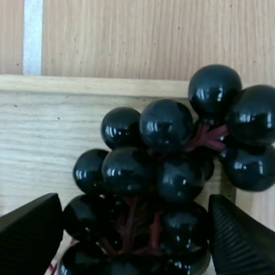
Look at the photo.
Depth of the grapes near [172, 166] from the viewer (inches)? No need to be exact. 4 inches
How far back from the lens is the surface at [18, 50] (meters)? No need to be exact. 0.17 meters
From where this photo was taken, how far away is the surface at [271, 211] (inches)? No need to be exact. 5 inches
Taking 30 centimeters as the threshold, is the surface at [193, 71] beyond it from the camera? no
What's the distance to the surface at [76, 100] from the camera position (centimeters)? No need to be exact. 15 centimeters
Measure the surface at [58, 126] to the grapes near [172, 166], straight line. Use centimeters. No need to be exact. 8 centimeters
